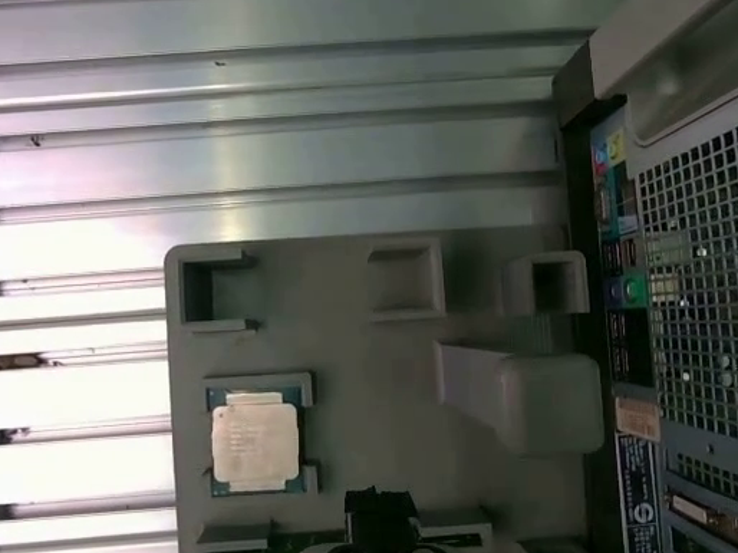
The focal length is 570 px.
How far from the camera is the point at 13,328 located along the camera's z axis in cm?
29.6

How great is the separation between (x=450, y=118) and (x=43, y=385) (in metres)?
0.27

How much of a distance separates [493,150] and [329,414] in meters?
0.17

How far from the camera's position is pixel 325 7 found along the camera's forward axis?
32.1 centimetres

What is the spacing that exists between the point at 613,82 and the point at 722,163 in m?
0.06

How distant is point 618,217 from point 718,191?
0.232ft

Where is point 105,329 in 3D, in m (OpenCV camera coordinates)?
(-0.142, 0.029, 0.299)

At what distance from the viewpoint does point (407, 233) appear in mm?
310

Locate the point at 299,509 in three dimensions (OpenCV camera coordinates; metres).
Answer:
(-0.037, 0.122, 0.292)

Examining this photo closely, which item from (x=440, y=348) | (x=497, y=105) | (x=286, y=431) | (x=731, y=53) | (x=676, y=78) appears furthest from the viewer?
(x=497, y=105)

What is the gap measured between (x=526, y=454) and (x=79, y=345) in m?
0.24

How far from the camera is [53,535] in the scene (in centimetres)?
28.9

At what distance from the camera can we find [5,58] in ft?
1.00

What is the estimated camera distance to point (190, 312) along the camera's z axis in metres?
0.27

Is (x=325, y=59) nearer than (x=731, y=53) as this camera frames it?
No

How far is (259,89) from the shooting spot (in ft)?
1.03

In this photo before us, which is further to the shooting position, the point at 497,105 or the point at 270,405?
the point at 497,105

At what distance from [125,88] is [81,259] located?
0.319ft

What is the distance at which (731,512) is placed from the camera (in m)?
0.22

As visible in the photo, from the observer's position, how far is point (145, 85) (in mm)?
310

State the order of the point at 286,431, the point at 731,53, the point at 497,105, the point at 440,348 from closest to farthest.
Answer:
the point at 731,53 → the point at 286,431 → the point at 440,348 → the point at 497,105

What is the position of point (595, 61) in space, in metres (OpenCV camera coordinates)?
(0.104, -0.099, 0.267)
